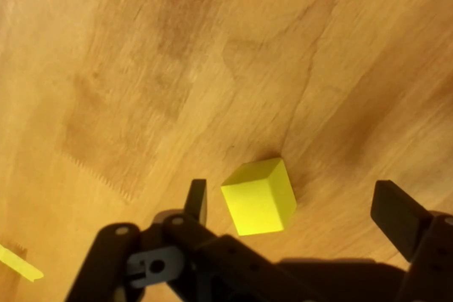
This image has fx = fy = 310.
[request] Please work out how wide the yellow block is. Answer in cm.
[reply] 4.1
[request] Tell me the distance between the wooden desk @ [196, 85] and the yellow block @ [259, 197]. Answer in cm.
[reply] 7.7
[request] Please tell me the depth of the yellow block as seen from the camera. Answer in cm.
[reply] 17.1
